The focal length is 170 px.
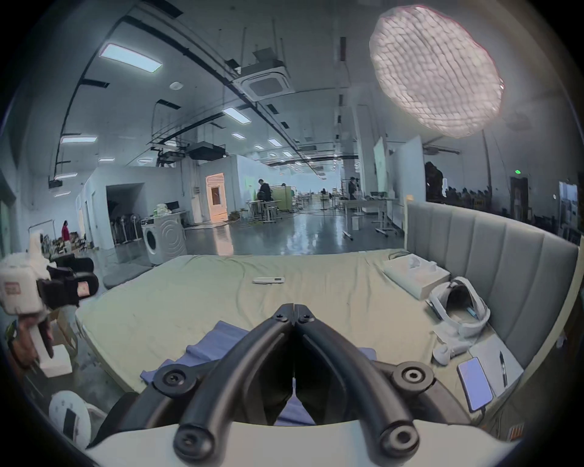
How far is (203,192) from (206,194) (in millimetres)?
232

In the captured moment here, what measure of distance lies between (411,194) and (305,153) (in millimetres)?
5515

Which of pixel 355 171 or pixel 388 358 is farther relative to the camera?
pixel 355 171

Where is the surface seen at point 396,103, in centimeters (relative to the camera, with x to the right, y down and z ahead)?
(73.3, -91.6, 83.8)

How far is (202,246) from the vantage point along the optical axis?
3.79 metres

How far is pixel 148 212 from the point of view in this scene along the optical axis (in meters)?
5.39

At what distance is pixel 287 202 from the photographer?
7006 millimetres

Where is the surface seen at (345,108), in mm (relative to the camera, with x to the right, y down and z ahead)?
(2226, -5180, 5743)

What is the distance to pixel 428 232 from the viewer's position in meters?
0.76

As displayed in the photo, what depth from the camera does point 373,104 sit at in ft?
15.80

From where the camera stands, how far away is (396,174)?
3.37 metres

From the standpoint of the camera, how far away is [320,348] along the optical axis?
0.221 feet

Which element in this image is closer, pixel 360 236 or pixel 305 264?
pixel 305 264

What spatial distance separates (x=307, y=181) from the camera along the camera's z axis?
279.59 inches

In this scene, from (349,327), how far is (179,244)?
3.12m

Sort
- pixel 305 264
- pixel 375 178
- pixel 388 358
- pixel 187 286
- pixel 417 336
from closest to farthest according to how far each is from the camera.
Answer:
pixel 388 358
pixel 417 336
pixel 187 286
pixel 305 264
pixel 375 178

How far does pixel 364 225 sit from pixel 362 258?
3.57m

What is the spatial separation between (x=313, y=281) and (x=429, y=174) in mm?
4208

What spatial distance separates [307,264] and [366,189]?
17.692 ft

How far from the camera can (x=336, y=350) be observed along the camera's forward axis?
62 millimetres

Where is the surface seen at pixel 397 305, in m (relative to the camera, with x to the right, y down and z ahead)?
(0.408, 0.276, 0.554)

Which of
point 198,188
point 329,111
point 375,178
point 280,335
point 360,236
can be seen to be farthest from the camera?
point 198,188
